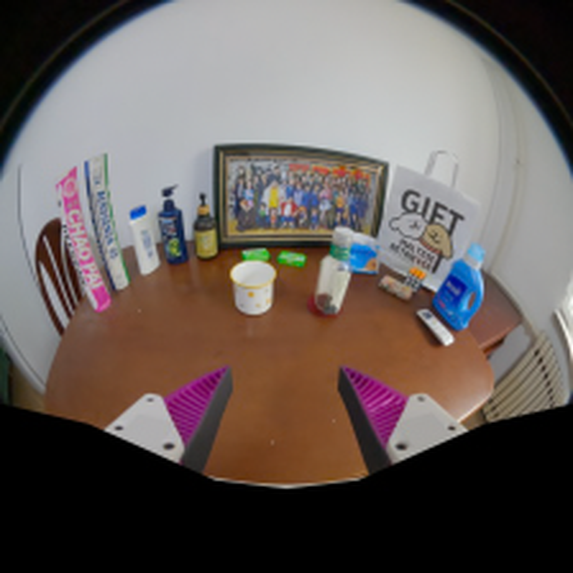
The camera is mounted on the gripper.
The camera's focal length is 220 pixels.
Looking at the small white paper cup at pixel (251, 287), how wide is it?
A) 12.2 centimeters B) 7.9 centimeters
B
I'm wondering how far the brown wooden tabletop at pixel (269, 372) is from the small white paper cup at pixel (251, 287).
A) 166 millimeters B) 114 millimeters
A
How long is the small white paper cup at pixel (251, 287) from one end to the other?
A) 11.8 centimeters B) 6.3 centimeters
A
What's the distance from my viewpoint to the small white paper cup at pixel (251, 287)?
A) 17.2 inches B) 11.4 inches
A
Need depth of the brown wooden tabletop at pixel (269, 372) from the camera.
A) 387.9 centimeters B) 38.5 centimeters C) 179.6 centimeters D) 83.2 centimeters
B
